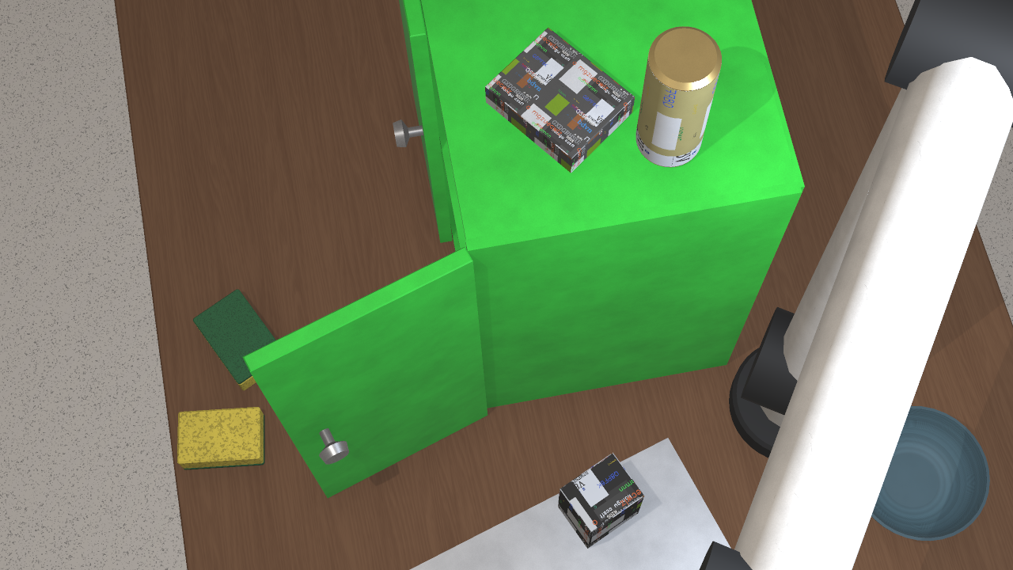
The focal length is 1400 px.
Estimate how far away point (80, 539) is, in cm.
218.2
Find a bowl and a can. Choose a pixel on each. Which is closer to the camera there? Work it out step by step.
Bowl: pixel (933, 478), depth ≈ 148.5 cm
Can: pixel (677, 95), depth ≈ 101.2 cm
Comparison: 101.2 < 148.5
Answer: can
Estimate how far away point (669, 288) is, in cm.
127.1
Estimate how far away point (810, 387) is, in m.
0.937
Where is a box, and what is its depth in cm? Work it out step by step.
Location: (600, 500)
Opposite edges: (569, 521), (630, 478)
Apparent size = √((630 − 569)² + (521 − 478)²) = 75 px
True size ≈ 7.9 cm
Depth = focal length × true size / apparent size = 1400 × 7.9 / 75 = 147.5 cm
